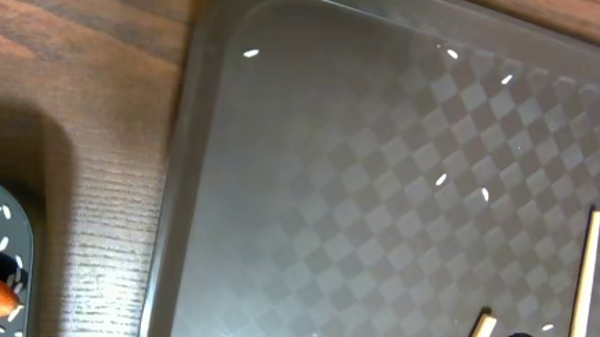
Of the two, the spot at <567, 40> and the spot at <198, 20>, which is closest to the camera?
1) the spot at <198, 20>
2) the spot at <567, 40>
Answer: 1
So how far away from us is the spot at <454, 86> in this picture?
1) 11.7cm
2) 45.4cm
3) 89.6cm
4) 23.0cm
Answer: 4
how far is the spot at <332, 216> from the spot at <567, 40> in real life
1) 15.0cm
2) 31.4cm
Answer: 1
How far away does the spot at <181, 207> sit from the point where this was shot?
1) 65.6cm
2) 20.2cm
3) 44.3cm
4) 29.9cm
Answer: 2
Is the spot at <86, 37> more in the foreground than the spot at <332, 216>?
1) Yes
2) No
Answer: 1
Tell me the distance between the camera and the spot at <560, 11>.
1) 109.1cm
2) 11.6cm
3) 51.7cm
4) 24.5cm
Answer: 4
